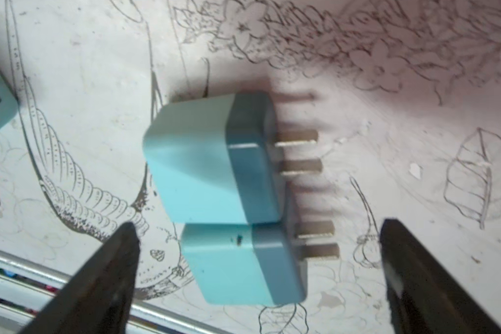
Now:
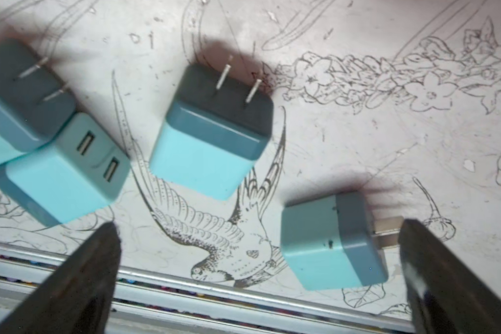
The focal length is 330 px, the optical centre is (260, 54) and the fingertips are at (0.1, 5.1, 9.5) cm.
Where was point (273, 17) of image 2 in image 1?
out of view
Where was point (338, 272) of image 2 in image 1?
[245, 281]
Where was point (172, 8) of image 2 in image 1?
out of view
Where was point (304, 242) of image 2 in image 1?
[207, 234]
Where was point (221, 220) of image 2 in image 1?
[123, 204]
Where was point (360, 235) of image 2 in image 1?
[277, 233]
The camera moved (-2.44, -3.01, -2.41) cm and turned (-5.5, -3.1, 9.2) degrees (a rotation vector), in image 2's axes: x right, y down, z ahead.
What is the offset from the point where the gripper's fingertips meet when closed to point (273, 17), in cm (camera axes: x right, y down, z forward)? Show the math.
In image 1: out of view, so can't triangulate
Depth ≈ 13.1 cm
Right of the camera = (x − centre x) × depth / focal length = (273 − 260) × 13.1 / 330 = 0.5 cm
Down from the camera = (y − centre y) × depth / focal length = (17 − 54) × 13.1 / 330 = -1.5 cm
From the fingertips = (right, down, depth) − fingertips = (0.5, -1.5, 13.1) − (0.1, 5.1, 9.5) = (0.4, -6.6, 3.6) cm
Between the fingers? no
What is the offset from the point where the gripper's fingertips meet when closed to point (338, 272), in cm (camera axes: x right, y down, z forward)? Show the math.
In image 1: (245, 281)
Lens distortion: small
With the camera's turn undone = (245, 281) rotated by (5.5, 3.1, -9.2) degrees = (295, 236)
Shift in x = 295 − 338 = -43 px
Pixels from centre = 295 − 260 = 35 px
Depth = (focal length × move right − pixels from centre × move ahead) / shift = (330 × (-2.44) − 35 × (-2.41)) / (-43) = (-805.2 − (-84.35)) / (-43) = -720.85 / (-43) = 16.8 cm
Right of the camera ≈ 4.0 cm
Down from the camera ≈ 10.3 cm
From the fingertips = (right, down, depth) − fingertips = (4.0, 10.3, 16.8) − (0.1, 5.1, 9.5) = (3.9, 5.2, 7.3) cm
Between the fingers? no
